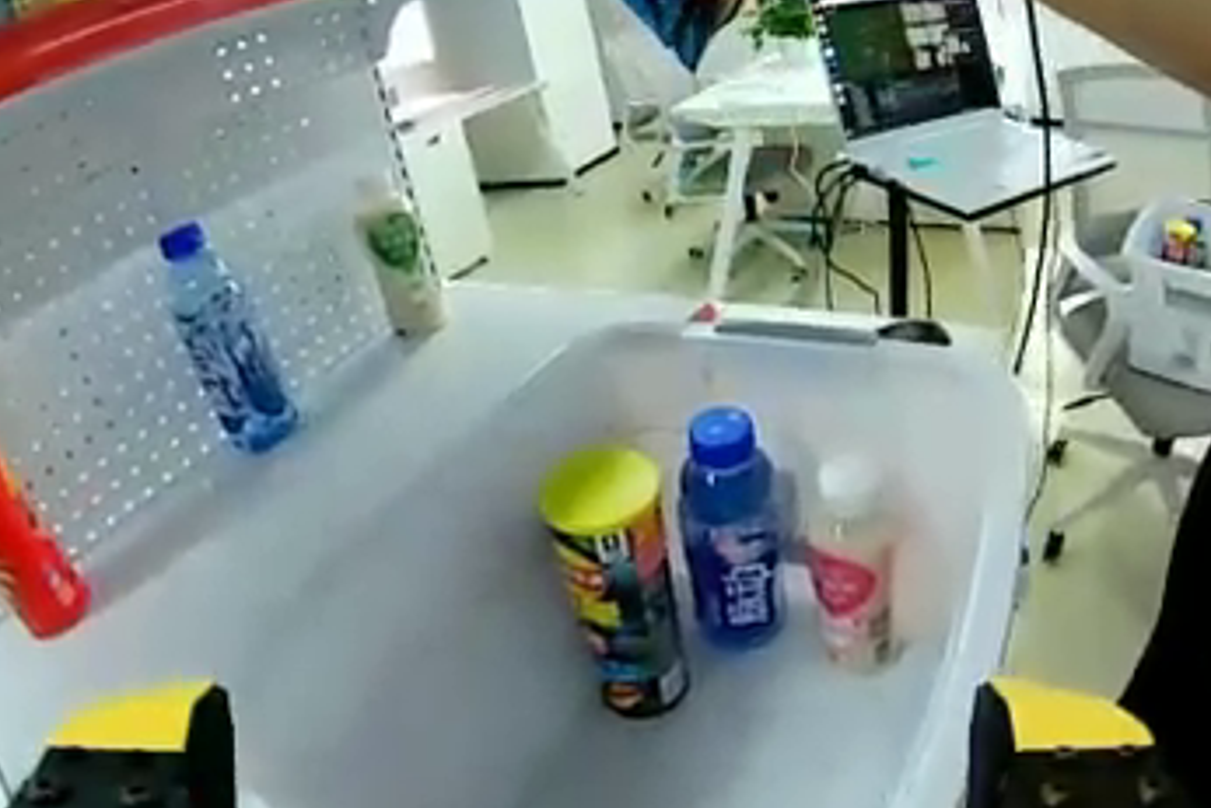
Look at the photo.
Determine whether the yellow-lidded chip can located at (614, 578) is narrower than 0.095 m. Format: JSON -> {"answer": true}
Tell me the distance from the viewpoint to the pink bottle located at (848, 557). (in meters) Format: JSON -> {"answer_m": 0.417}
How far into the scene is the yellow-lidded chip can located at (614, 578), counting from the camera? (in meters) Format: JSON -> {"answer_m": 0.407}
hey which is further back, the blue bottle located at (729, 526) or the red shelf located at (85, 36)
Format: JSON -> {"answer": "blue bottle"}
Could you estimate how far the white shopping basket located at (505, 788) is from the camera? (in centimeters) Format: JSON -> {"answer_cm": 43.6}
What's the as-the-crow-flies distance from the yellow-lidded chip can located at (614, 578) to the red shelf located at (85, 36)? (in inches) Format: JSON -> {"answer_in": 16.0}
